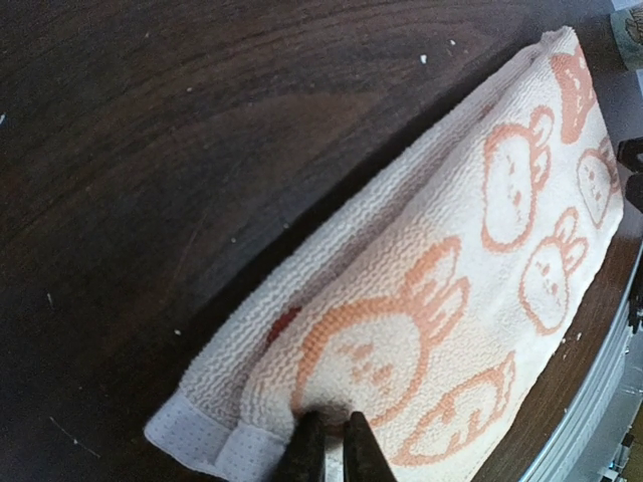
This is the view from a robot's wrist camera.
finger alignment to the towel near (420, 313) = 2.5 cm to the right and 3.2 cm up
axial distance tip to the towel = 1.5 cm
